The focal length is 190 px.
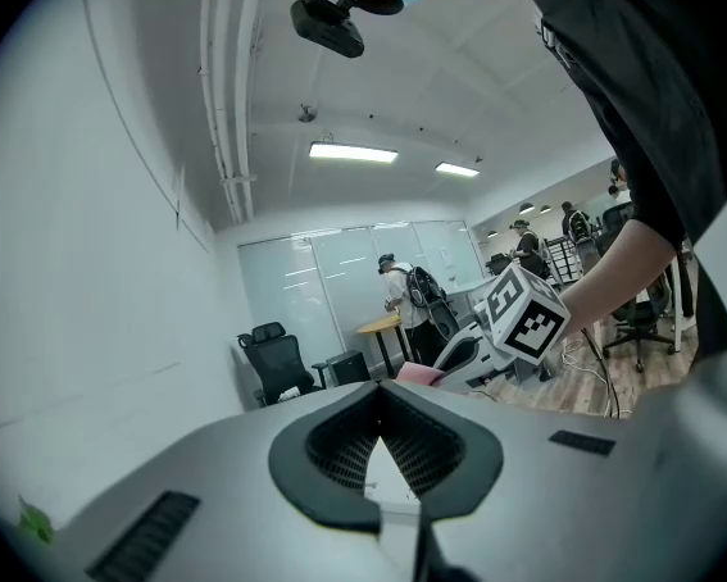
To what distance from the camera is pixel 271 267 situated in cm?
266.1

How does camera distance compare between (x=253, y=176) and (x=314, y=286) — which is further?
(x=314, y=286)

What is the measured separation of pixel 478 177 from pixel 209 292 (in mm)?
6138

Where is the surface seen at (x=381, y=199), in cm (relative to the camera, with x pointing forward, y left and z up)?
(370.0, -35.4, 187.2)

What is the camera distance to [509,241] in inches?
182.22

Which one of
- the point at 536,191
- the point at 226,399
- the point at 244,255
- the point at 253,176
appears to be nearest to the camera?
the point at 226,399

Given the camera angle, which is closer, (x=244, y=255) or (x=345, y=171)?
(x=244, y=255)

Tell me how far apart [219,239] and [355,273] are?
2130 millimetres

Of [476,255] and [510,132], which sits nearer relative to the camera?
[510,132]

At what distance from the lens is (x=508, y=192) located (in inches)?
151.16

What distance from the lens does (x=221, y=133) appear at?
1116 millimetres

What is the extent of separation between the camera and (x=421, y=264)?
3819mm

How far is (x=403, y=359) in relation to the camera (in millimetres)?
3043

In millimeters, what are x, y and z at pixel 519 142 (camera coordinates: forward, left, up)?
(3129, -3735, 3607)

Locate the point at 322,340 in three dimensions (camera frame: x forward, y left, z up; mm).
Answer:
(2801, 611, -734)

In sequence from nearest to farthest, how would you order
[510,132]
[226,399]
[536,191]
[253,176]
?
[226,399]
[253,176]
[510,132]
[536,191]

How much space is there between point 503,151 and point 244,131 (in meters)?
5.459

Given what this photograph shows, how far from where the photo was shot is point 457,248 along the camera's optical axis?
4.419m

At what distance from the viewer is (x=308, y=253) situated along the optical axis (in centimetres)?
293.6

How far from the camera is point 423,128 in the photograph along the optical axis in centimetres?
280.8

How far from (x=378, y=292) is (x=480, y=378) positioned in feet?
10.220

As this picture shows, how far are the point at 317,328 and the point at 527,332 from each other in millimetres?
2831

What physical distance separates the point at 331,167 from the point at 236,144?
187.3 centimetres
